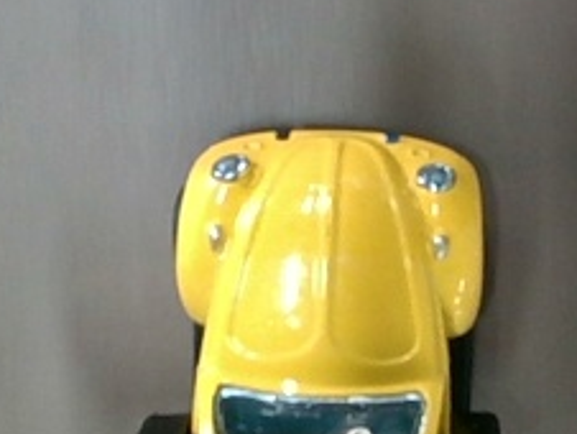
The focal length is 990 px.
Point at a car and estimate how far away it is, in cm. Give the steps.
Position in the image: (330, 246)
Opposite edges: (192, 412), (450, 412)
Size in pixels = 450 - 192 = 258 px
Real size: about 3.6 cm
Distance from the camera = focal length * real size / size in pixels = 990 * 3.6 / 258 = 13.8 cm
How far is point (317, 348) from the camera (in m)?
0.14
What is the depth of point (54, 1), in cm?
15.9
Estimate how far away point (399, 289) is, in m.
0.14
